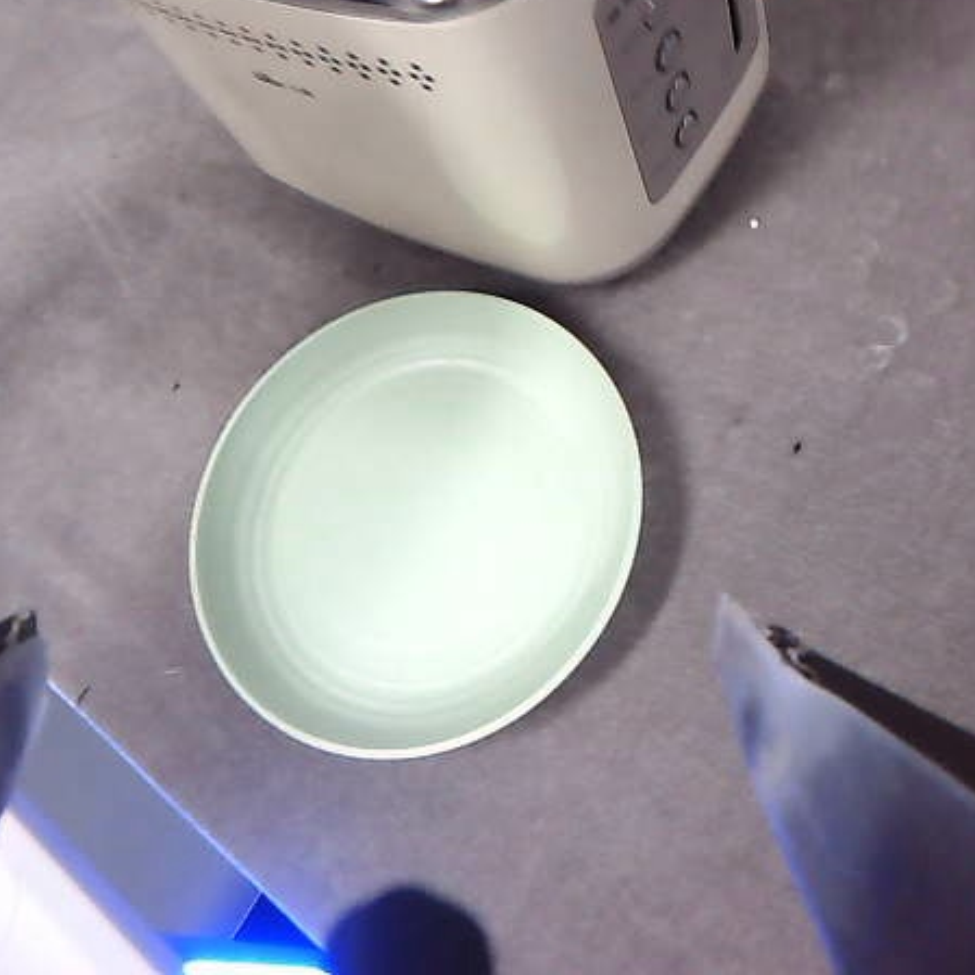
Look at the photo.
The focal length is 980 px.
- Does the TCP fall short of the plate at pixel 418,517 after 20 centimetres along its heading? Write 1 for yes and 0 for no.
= 1
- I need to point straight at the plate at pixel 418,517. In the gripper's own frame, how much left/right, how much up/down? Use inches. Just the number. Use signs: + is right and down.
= [+0.5, +4.1]
